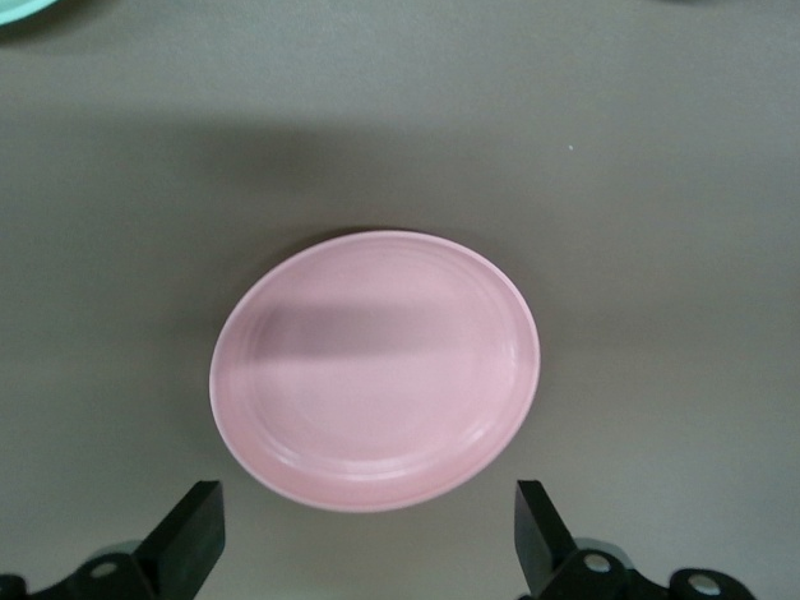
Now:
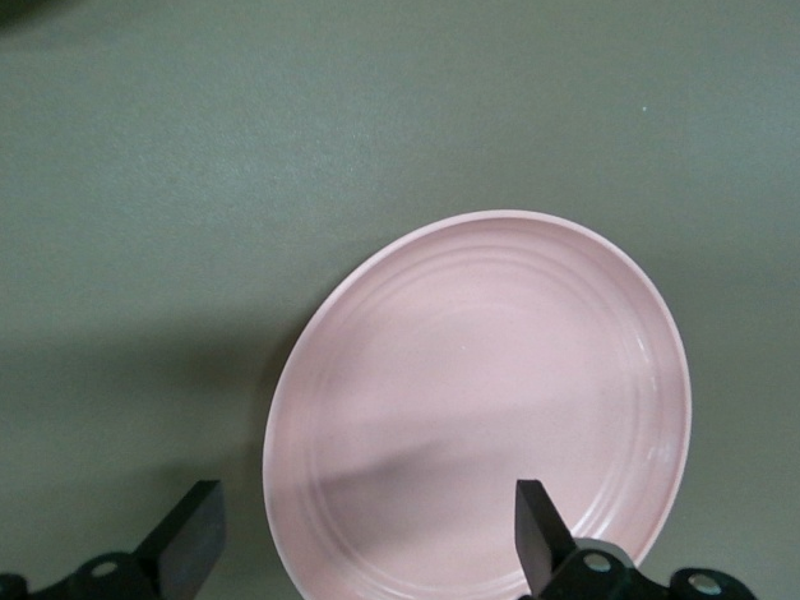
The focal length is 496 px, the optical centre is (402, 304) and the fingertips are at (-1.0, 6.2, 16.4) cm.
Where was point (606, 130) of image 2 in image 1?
[531, 162]
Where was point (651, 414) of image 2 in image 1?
[500, 399]
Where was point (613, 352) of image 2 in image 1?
[490, 348]
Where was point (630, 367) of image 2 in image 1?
[500, 362]
